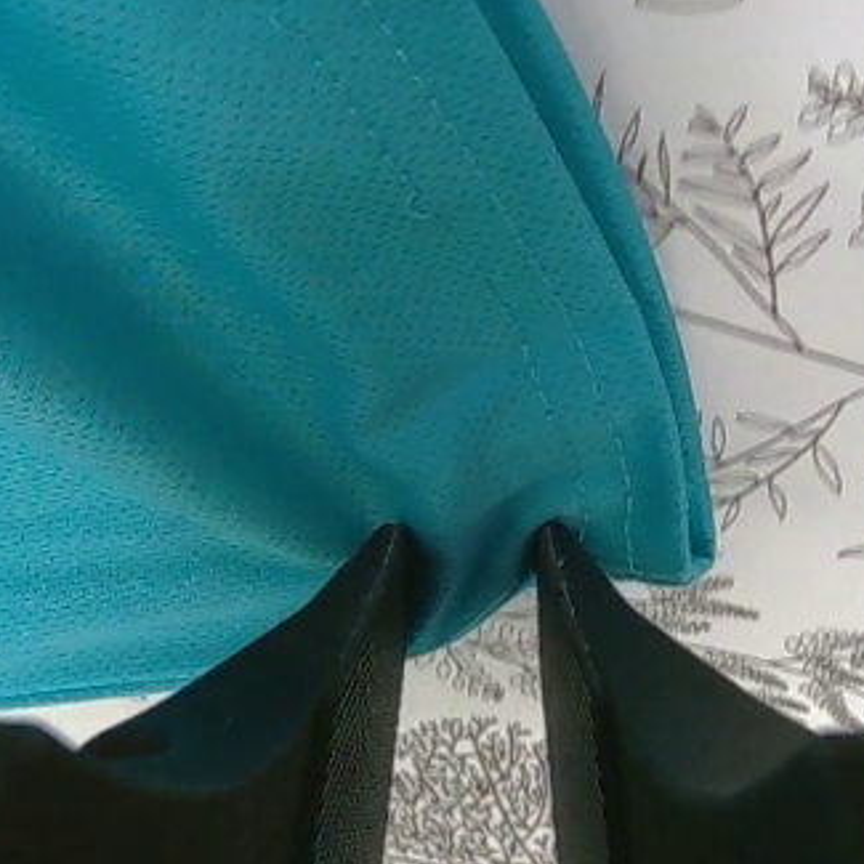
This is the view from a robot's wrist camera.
Does the teal cloth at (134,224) lie on the left-hand or right-hand side of the gripper?
Left
What is the depth gap between the gripper fingertips and the teal cloth, along the approach direction only, in centimetres?
1.7 cm
